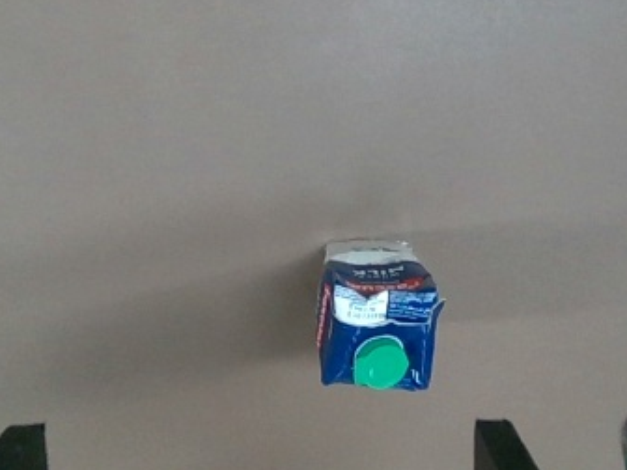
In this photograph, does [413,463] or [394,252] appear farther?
[413,463]

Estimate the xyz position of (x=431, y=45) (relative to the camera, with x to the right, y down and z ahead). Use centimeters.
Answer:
(10.1, -16.1, 60.3)

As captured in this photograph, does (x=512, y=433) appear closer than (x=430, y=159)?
Yes

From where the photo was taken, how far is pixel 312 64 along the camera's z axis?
0.61 metres

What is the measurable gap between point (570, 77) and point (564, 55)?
0.064 ft

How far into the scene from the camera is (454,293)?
25.44 inches

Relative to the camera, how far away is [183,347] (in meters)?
0.67

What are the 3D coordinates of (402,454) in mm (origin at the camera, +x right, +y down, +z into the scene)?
(81, 199, 679)

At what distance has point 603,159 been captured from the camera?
0.62 m

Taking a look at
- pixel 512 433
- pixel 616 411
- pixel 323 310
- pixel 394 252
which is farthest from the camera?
pixel 616 411

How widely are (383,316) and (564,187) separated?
26.6 cm

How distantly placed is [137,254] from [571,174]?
38.8 cm

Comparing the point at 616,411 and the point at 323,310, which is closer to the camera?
the point at 323,310

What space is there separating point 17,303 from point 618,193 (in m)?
0.55

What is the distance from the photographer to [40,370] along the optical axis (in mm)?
678

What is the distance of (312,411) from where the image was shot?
674 millimetres

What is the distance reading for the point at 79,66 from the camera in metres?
0.62

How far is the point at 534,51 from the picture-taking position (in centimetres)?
60.0

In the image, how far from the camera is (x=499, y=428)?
0.548 feet

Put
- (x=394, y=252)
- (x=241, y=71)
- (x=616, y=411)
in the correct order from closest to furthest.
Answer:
1. (x=394, y=252)
2. (x=241, y=71)
3. (x=616, y=411)

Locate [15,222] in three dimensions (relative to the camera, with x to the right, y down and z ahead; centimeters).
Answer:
(-26.9, -1.2, 65.1)

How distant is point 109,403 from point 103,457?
2.13 inches

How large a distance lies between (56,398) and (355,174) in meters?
0.35
